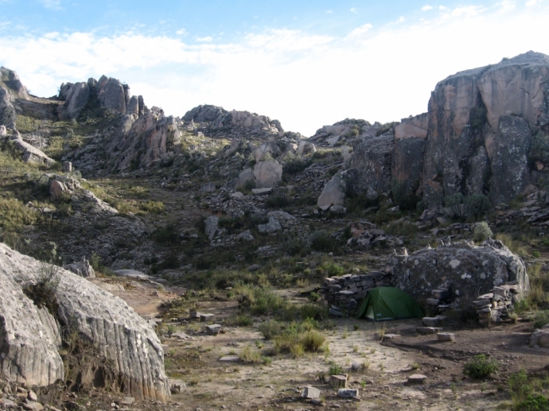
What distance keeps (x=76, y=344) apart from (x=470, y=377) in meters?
5.25

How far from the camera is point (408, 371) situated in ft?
23.8

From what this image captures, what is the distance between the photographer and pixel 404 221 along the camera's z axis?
20.0 metres

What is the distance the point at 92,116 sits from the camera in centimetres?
4956

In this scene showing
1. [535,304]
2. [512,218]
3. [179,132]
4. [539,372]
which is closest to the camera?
[539,372]

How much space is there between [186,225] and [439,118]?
43.8 ft

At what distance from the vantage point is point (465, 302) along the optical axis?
1063 centimetres

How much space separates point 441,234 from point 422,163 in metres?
5.82

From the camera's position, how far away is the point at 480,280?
1107cm

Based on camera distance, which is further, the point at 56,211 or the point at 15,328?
the point at 56,211

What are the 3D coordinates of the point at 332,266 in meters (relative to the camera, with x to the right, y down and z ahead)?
(1.88, 1.97, 15.29)

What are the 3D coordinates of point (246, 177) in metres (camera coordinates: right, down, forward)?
(-1.72, -1.70, 28.89)

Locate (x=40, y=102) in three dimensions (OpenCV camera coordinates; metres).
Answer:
(-25.15, -11.05, 50.77)

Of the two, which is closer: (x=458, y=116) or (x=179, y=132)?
(x=458, y=116)

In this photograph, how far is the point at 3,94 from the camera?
4760 cm

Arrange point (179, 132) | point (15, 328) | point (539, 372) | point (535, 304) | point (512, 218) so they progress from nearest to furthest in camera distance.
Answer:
point (15, 328), point (539, 372), point (535, 304), point (512, 218), point (179, 132)

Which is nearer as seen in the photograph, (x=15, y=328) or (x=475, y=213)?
(x=15, y=328)

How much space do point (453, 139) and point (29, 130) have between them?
125ft

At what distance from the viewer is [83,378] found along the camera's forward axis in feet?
16.6

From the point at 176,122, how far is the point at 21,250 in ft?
103

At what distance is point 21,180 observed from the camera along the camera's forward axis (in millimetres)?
24552

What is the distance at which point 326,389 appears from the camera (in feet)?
21.4

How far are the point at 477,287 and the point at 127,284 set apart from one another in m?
10.3
